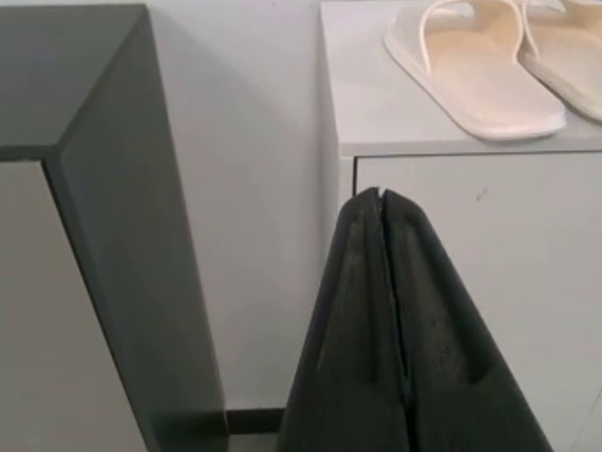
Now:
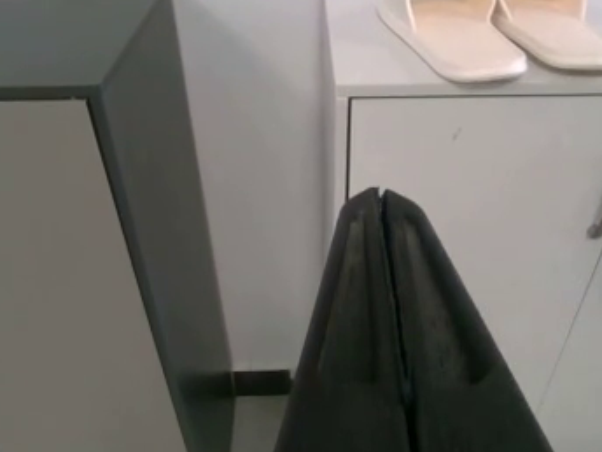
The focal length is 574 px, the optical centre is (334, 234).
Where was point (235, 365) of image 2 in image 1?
[228, 403]
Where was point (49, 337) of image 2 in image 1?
[15, 412]
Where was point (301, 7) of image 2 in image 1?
[296, 32]
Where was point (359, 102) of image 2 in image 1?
[367, 161]
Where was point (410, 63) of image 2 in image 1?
[426, 113]
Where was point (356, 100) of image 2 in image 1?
[362, 159]
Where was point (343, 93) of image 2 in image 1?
[348, 152]
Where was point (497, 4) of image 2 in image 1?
[524, 39]
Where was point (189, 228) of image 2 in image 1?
[175, 274]
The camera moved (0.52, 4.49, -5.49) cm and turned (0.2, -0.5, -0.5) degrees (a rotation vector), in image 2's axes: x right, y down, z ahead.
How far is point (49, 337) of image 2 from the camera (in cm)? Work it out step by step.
Match in image 1: (15, 412)
Lens distortion: small
Corrected for the turn = (15, 412) rotated by (-0.2, 0.5, 0.5) degrees = (20, 411)
Shift in y = 411 - 337 = 74 px
Pixels from centre = 411 - 234 = 177 px
Depth = (focal length * move down - pixels from centre * move ahead) / shift = (574 * 4.49 - 177 * (-5.49)) / 74 = (2577.26 - (-971.73)) / 74 = 3548.99 / 74 = 48.0 cm
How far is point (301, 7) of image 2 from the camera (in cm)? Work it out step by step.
Match in image 1: (296, 32)
Lens distortion: small
Corrected for the turn = (296, 32) rotated by (-0.2, 0.5, 0.5) degrees = (303, 34)
Shift in y = 34 - 7 = 27 px
Pixels from centre = 34 - 234 = -200 px
Depth = (focal length * move down - pixels from centre * move ahead) / shift = (574 * 4.49 - (-200) * (-5.49)) / 27 = (2577.26 - 1098) / 27 = 1479.26 / 27 = 54.8 cm
